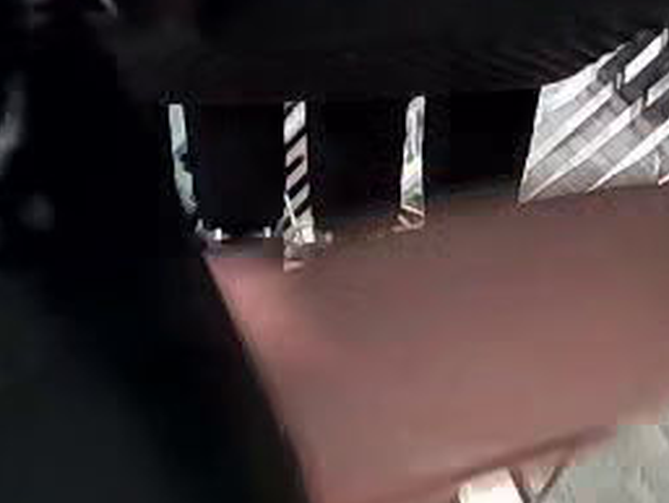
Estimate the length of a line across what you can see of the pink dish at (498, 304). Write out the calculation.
True span ≈ 2.8 cm
Opposite edges: (477, 206), (533, 460)
Apparent span = √((533 − 477)² + (460 − 206)²) = 260 px
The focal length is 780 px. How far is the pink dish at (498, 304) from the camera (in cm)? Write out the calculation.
Depth = focal length × true span / apparent span = 780 × 2.8 / 260 = 8.4 cm
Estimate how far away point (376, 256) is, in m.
0.08
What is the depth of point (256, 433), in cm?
6.2
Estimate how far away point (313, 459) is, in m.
0.08
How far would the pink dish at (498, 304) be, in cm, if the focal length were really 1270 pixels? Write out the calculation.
Depth = focal length × true span / apparent span = 1270 × 2.8 / 260 = 13.7 cm
